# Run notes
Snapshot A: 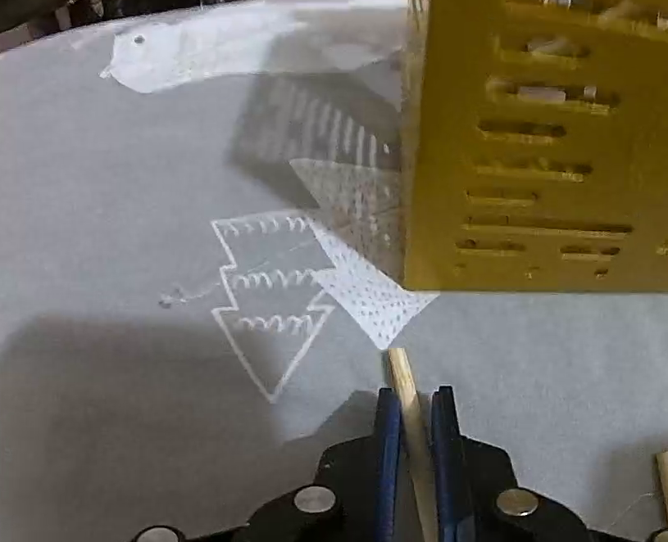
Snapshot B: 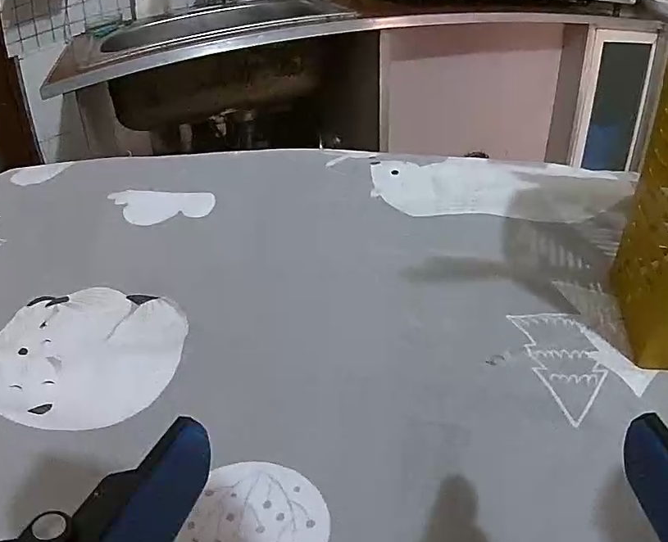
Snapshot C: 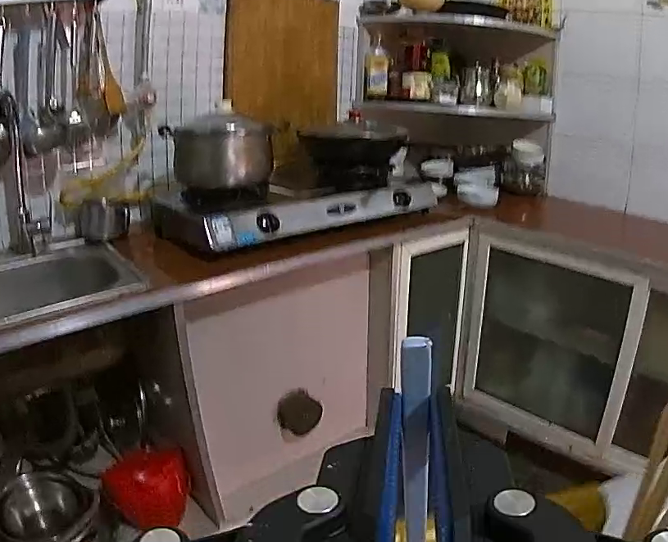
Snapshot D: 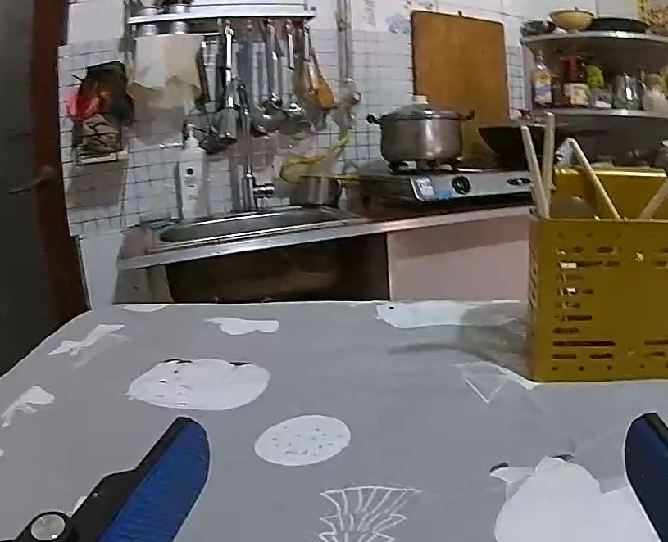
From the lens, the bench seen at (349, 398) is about 14.6 inches away.
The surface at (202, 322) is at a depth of 21.4 inches.
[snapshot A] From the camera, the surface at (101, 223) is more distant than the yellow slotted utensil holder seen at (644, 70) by 3.5 inches.
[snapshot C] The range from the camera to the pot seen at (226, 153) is 43.8 inches.
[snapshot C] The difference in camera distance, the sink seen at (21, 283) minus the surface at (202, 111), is -20.0 inches.
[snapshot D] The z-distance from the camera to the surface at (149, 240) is 46.5 inches.
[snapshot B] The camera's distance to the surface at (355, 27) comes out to 33.5 inches.
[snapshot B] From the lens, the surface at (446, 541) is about 5.9 inches away.
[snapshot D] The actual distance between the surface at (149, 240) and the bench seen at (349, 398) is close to 37.4 inches.
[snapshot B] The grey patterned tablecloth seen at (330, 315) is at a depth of 9.4 inches.
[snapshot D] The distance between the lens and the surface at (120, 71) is 52.0 inches.
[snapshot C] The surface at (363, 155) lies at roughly 53.6 inches from the camera.
